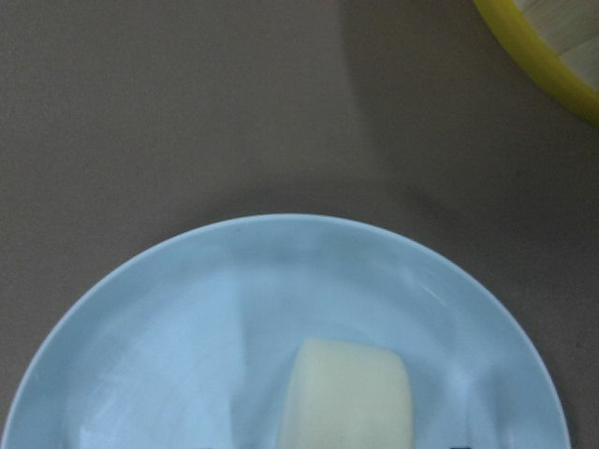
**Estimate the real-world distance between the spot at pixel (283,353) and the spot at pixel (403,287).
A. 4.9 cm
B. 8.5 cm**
A.

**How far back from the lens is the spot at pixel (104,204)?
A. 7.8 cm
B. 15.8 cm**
B.

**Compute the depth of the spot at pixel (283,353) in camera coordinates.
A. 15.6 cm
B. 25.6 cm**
A.

